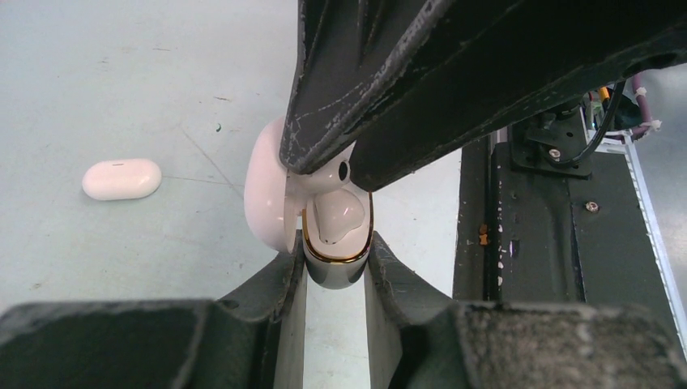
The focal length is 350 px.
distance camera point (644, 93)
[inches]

Approximately 14.4 in.

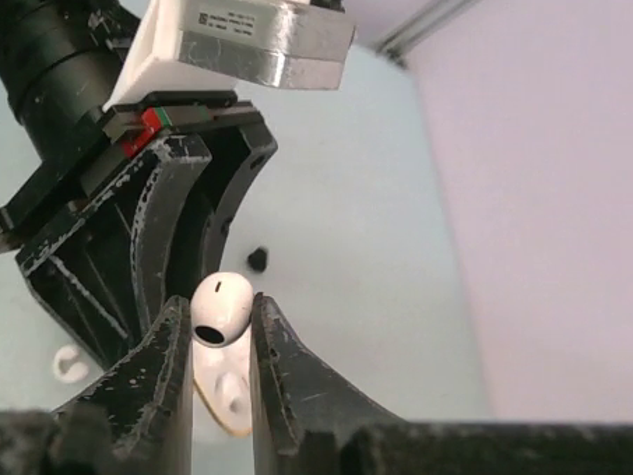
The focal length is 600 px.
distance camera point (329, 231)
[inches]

Approximately 26.7 in.

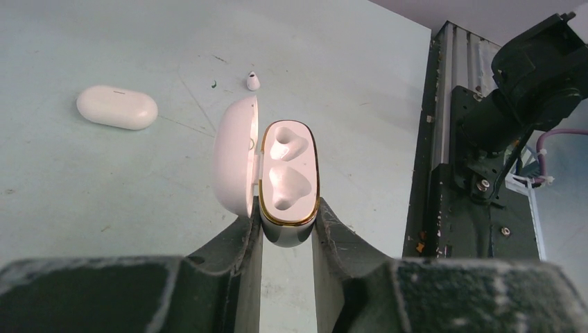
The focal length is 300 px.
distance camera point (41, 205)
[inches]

Approximately 9.0 in.

